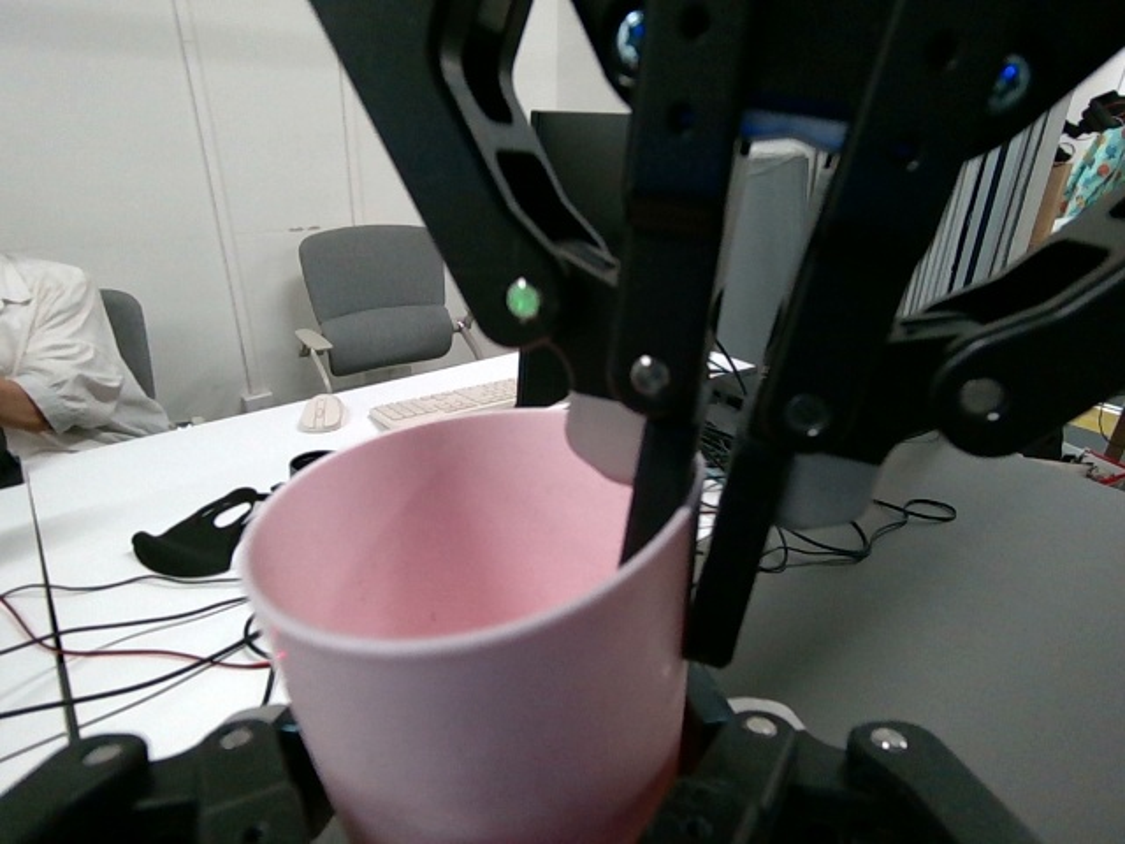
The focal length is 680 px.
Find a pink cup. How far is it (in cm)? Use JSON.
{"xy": [482, 672], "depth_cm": 7.6}
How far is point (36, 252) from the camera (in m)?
1.729
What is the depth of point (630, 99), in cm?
7.5
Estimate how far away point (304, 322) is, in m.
2.208
